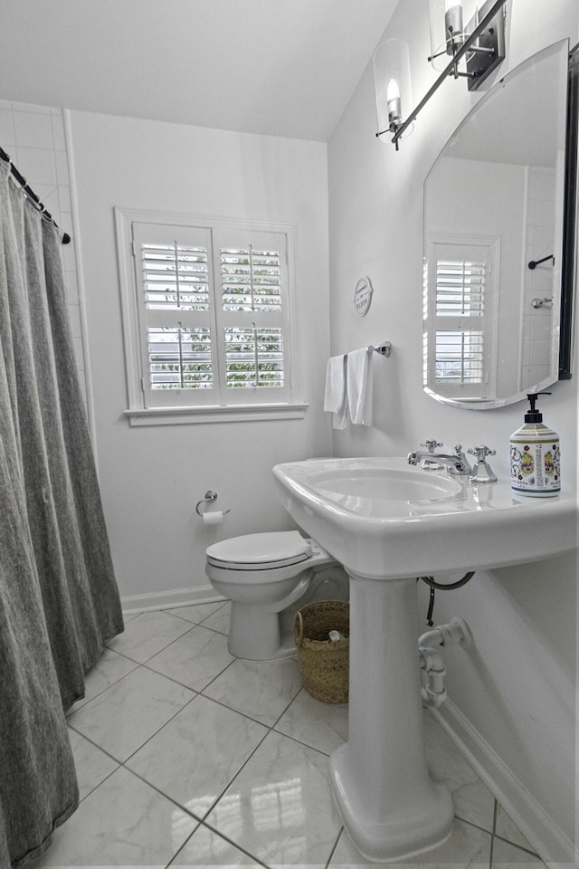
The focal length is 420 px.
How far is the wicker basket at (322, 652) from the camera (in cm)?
139.6
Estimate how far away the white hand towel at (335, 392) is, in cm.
192.0
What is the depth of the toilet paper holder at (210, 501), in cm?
210.8
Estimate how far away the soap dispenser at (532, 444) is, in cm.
81.5
